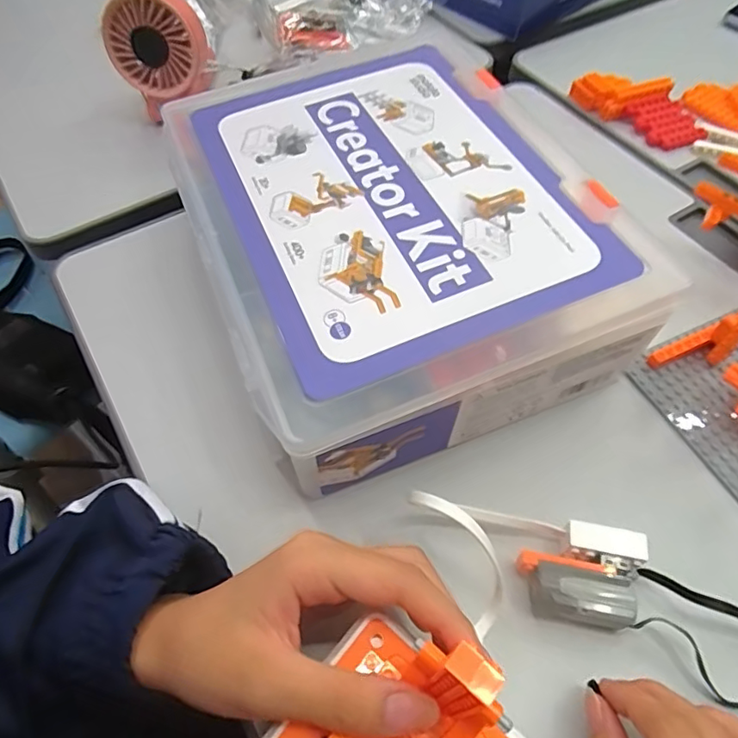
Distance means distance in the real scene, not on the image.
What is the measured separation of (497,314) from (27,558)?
28.4 centimetres

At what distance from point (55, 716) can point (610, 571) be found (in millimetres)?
294

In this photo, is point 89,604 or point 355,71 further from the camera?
point 355,71

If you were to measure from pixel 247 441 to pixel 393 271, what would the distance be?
0.264 meters

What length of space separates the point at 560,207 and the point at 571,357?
93mm

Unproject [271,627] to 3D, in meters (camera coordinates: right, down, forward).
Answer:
(-0.038, 0.100, 0.211)

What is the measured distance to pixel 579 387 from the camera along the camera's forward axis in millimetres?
342

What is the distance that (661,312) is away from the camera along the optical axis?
0.292 m

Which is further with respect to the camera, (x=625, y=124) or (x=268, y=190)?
(x=625, y=124)

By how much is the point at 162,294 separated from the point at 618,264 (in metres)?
0.339

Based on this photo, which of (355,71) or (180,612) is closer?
(180,612)

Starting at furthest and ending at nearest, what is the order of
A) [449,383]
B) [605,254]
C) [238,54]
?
[238,54]
[605,254]
[449,383]

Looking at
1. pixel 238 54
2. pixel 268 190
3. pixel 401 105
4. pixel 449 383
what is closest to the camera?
pixel 449 383

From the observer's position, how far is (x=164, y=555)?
0.256 meters

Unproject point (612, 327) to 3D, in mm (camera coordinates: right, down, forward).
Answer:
(127, -21, 282)

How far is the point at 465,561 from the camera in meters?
0.307

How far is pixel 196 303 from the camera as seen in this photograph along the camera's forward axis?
0.456 metres

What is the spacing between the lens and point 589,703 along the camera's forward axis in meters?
0.248

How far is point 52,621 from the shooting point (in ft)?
0.847

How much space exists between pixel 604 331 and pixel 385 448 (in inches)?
5.11

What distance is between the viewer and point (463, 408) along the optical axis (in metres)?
0.291

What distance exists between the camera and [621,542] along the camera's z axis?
0.289 m

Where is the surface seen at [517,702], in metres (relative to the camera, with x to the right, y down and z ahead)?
(0.073, 0.163, 0.267)
